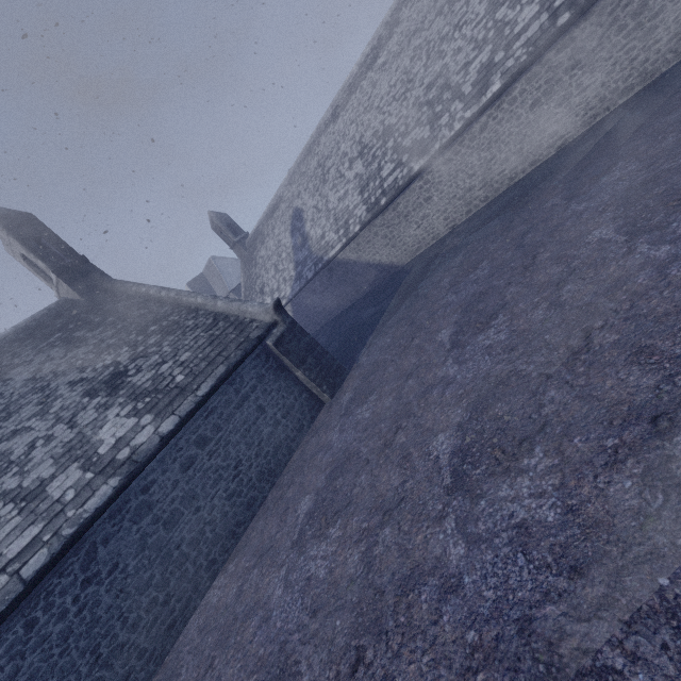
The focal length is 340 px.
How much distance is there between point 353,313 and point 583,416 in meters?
14.8

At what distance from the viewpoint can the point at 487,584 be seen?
3.13 m

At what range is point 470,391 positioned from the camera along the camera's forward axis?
5.46 metres

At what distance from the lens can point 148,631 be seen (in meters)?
6.49

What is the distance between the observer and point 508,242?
29.5ft

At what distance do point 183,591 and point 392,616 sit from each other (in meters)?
5.53

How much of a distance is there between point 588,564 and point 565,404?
174cm

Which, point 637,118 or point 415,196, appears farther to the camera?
point 415,196

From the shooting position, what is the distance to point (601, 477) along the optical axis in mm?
3072

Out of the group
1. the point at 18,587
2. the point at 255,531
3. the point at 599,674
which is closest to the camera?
the point at 599,674

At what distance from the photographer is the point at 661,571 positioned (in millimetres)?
2346

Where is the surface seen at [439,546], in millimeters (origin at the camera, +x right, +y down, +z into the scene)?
(1110, 2297, 3799)

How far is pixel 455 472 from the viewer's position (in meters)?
4.42

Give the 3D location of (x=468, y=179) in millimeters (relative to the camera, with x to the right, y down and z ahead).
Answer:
(5116, -6432, 13586)

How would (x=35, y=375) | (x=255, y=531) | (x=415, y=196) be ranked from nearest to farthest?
(x=255, y=531) < (x=35, y=375) < (x=415, y=196)

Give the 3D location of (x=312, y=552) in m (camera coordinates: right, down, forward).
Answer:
(-0.45, 3.41, 5.47)

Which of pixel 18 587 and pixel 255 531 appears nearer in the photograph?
pixel 18 587

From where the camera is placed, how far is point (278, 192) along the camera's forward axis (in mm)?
25750

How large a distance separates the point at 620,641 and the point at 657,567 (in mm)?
551

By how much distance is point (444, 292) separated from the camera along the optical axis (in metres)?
9.88

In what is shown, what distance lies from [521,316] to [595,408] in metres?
2.62

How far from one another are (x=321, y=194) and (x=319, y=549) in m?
19.2

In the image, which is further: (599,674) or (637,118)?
(637,118)
